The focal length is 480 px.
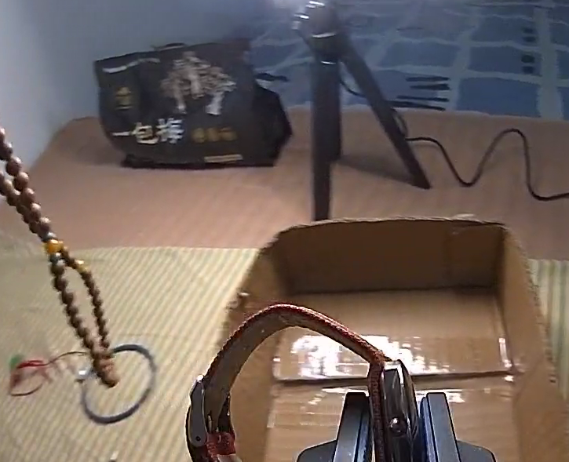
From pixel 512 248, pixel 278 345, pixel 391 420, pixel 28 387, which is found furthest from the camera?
pixel 28 387

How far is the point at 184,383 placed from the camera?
33.6 centimetres

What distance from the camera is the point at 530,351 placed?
9.31 inches

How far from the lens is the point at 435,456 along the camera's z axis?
82 mm

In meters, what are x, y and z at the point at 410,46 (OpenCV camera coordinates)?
(0.207, -0.329, 0.789)

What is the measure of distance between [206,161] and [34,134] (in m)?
0.379

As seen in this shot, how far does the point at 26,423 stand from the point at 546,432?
1.261 ft

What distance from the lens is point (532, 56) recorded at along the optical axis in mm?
690

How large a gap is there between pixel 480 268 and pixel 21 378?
1.313 ft

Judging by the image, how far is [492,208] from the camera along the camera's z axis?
1.324ft

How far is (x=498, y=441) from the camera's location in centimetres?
23.9

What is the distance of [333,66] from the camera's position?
1.237 feet

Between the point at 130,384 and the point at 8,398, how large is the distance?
0.457 feet

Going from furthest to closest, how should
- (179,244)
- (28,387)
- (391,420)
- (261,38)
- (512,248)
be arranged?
(261,38) > (179,244) > (28,387) > (512,248) > (391,420)

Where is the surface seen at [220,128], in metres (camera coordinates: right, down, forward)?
(-0.073, -0.112, 0.521)

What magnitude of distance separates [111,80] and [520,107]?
0.517m

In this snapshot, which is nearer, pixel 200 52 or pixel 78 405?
pixel 78 405

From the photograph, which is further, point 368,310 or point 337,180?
point 337,180

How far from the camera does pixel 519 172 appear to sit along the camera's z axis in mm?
433

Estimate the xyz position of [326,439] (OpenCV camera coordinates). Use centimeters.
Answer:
(2.2, 12.5, 27.1)

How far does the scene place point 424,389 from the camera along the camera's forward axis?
0.277 m

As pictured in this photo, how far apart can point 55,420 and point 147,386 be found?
9.1cm

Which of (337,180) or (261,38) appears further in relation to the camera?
(261,38)
